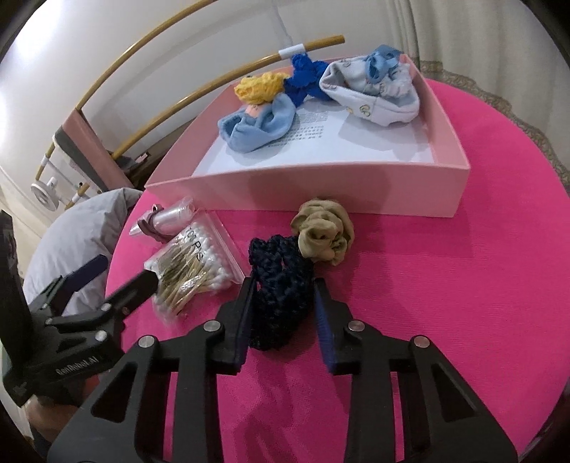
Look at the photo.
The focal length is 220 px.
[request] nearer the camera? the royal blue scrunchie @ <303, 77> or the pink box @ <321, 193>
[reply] The pink box is nearer.
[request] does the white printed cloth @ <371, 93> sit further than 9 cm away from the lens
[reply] Yes.
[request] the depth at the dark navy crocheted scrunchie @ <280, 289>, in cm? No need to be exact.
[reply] Depth: 11 cm.
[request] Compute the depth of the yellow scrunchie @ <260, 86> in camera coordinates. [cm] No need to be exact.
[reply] 23 cm from the camera.
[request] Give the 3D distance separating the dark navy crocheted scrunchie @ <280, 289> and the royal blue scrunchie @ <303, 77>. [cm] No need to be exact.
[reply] 25 cm or so.
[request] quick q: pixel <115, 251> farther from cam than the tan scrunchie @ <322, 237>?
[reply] Yes.
